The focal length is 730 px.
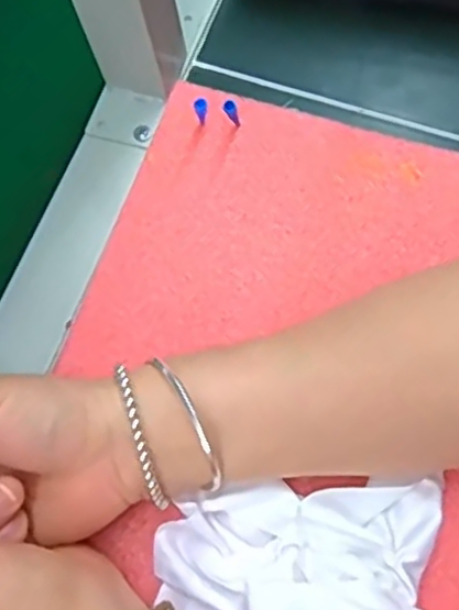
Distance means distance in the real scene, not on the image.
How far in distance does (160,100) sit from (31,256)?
11.4 cm

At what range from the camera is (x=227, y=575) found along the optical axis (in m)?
0.329

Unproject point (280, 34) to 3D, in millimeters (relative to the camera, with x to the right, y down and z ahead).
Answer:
(30, -163, 423)

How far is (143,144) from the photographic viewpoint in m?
0.412

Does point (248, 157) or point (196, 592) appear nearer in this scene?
point (196, 592)

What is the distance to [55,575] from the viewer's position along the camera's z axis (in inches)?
11.20

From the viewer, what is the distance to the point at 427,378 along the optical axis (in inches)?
11.46

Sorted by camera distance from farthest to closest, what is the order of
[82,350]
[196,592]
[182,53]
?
[182,53], [82,350], [196,592]

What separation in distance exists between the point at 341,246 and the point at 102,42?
16.6 centimetres

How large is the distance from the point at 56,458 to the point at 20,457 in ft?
0.044

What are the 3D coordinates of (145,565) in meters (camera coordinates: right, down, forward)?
(-0.036, 0.115, 0.342)

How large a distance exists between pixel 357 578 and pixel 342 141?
0.730 feet

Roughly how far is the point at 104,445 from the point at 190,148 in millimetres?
175

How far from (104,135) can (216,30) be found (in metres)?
0.093

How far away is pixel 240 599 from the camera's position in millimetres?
325

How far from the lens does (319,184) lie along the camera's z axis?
38.9 centimetres

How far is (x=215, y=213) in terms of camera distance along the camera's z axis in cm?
38.9

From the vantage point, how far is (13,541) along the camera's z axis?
0.301 meters

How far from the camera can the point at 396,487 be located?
1.087 feet

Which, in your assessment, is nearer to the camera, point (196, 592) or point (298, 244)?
point (196, 592)

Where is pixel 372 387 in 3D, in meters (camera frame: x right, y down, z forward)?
(0.058, 0.033, 0.295)

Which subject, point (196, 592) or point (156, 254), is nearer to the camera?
point (196, 592)

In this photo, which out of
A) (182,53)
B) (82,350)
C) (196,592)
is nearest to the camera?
(196,592)
